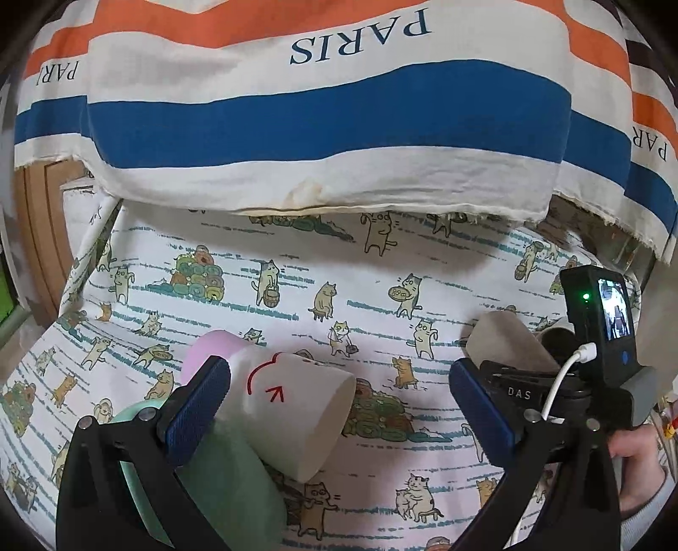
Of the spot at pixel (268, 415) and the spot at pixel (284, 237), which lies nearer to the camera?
the spot at pixel (268, 415)
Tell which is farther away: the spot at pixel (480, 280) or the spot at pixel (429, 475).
the spot at pixel (480, 280)
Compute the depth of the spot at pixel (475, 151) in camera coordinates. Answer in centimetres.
~12.9 centimeters
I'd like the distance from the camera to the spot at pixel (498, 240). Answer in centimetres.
~25.3 centimeters
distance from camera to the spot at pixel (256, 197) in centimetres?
~17.6 centimeters
